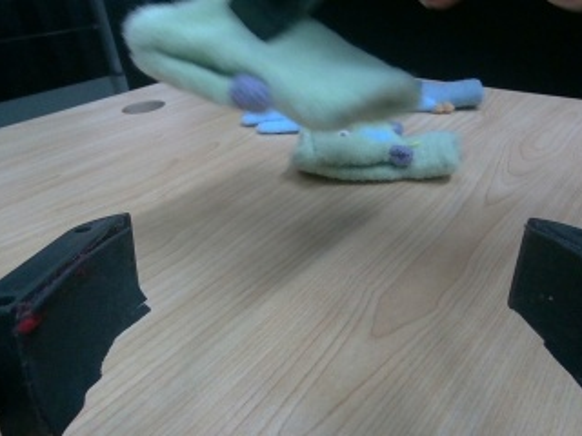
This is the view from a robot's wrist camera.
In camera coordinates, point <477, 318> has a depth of 168 millimetres.
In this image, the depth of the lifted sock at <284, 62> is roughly 145 millimetres.
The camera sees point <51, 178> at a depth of 313 millimetres.
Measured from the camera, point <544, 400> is 136 millimetres away.
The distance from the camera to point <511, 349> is 154 millimetres.
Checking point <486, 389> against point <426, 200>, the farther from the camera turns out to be point <426, 200>.
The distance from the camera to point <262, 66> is 143 millimetres.
